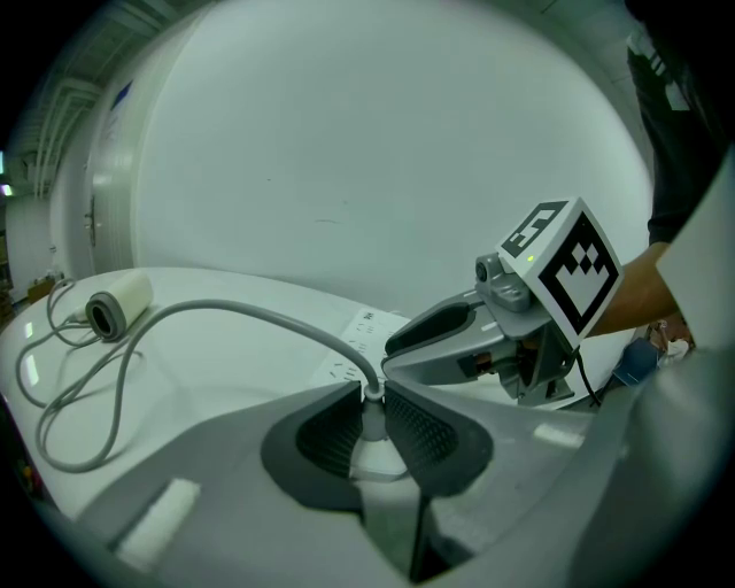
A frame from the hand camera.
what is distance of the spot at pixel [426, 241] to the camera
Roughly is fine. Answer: 40 cm.
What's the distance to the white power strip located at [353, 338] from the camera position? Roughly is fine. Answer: 20 cm.
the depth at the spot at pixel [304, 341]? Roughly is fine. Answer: 22 cm.
